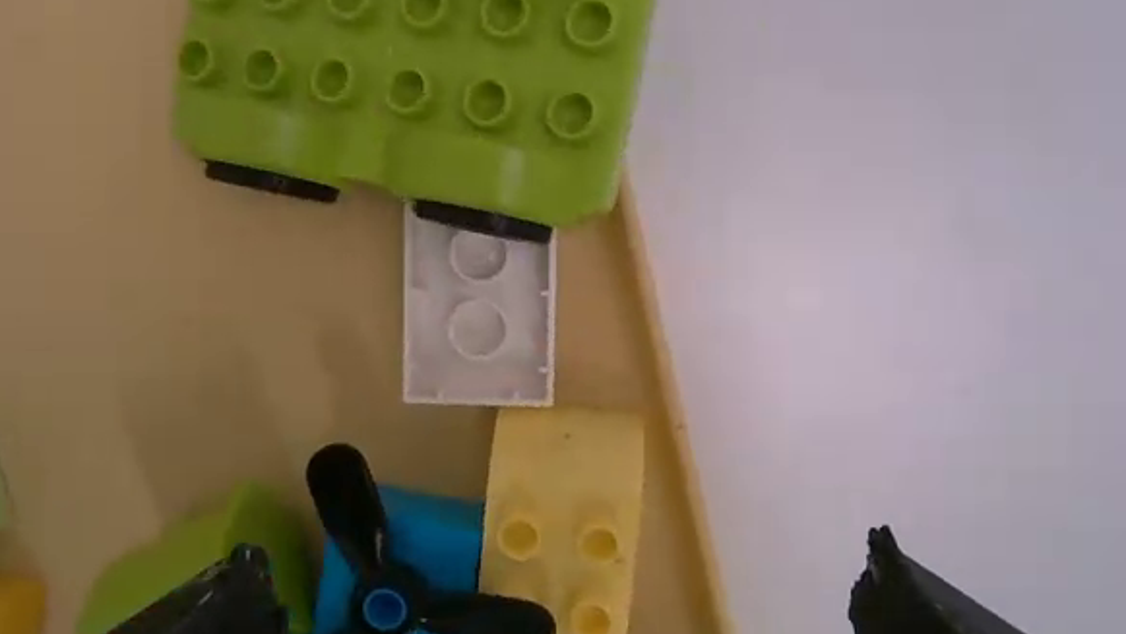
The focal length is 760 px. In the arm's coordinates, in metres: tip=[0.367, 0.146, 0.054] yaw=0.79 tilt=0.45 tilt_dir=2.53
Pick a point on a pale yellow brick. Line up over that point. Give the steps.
Pale yellow brick: pixel (572, 512)
Where the gripper would land: (584, 478)
Gap right in the picture ~ -0.001 m
Gap up in the picture ~ -0.007 m
Picture right, in the arm's axes = (cos(yaw), sin(yaw)) = (cos(0.79), sin(0.79)) = (0.704, 0.710)
Picture up, in the arm's axes = (-sin(yaw), cos(yaw)) = (-0.710, 0.704)
Move = gap right * picture right + gap up * picture up = -0.001 * (0.704, 0.710) + (-0.007) * (-0.710, 0.704) = (0.004, -0.006) m
Target = tip + move = (0.367, 0.146) + (0.004, -0.006) = (0.371, 0.140) m
Length of the move = sqrt(0.004**2 + (-0.006)**2) = 0.007 m
Lined up already (within 0.02 m)? 0.007 < 0.02, so yes
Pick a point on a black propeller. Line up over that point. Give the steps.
Black propeller: pixel (386, 607)
Where the gripper would land: (584, 478)
Gap right in the picture ~ -0.038 m
Gap up in the picture ~ -0.024 m
Picture right, in the arm's axes = (cos(yaw), sin(yaw)) = (cos(0.79), sin(0.79)) = (0.704, 0.710)
Picture up, in the arm's axes = (-sin(yaw), cos(yaw)) = (-0.710, 0.704)
Move = gap right * picture right + gap up * picture up = -0.038 * (0.704, 0.710) + (-0.024) * (-0.710, 0.704) = (-0.010, -0.044) m
Target = tip + move = (0.367, 0.146) + (-0.010, -0.044) = (0.357, 0.102) m
Length of the move = sqrt((-0.010)**2 + (-0.044)**2) = 0.045 m
Lined up already (within 0.02 m)? 0.045 >= 0.02, so no
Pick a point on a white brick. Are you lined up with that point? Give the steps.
White brick: pixel (477, 320)
Where the gripper would land: (584, 478)
Gap right in the picture ~ -0.022 m
Gap up in the picture ~ 0.033 m
Picture right, in the arm's axes = (cos(yaw), sin(yaw)) = (cos(0.79), sin(0.79)) = (0.704, 0.710)
Picture up, in the arm's axes = (-sin(yaw), cos(yaw)) = (-0.710, 0.704)
Move = gap right * picture right + gap up * picture up = -0.022 * (0.704, 0.710) + 0.033 * (-0.710, 0.704) = (-0.039, 0.008) m
Target = tip + move = (0.367, 0.146) + (-0.039, 0.008) = (0.328, 0.154) m
Length of the move = sqrt((-0.039)**2 + 0.008**2) = 0.040 m
Lined up (within 0.02 m)? 0.040 >= 0.02, so no
